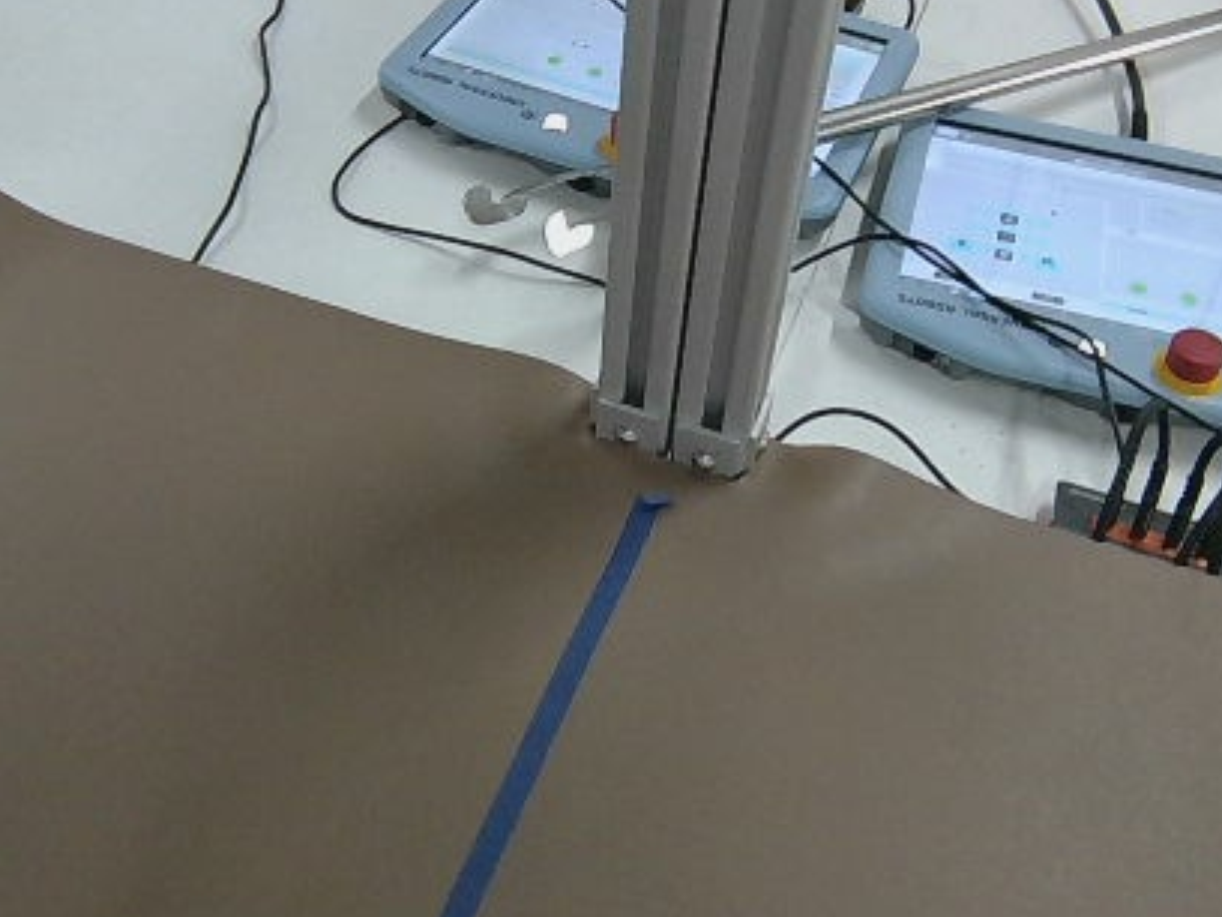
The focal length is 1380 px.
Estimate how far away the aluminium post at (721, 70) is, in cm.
42.8
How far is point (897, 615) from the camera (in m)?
0.51
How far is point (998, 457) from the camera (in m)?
0.71
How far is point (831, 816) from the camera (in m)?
0.46
